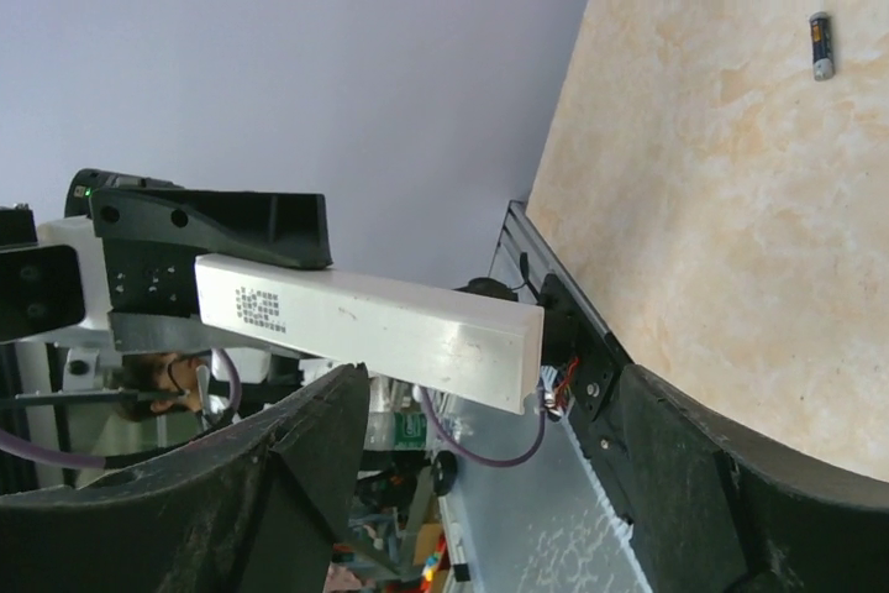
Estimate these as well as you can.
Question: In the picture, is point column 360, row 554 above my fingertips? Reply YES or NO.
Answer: NO.

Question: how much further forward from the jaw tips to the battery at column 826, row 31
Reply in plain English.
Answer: Along the tool axis, the battery at column 826, row 31 sits beyond the tool tip by 0.256 metres.

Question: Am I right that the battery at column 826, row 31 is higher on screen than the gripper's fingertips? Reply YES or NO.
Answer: YES.

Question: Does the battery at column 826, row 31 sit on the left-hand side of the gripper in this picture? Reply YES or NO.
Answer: NO

